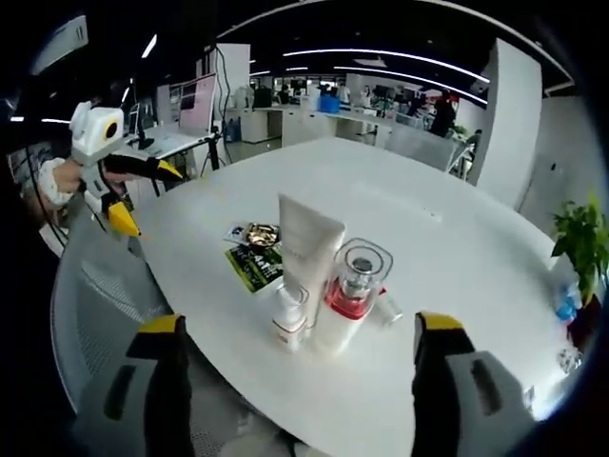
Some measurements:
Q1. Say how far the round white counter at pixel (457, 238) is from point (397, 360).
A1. 14.7 inches

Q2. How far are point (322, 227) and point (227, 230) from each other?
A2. 12.5 inches

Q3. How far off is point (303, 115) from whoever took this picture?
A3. 101.6 inches

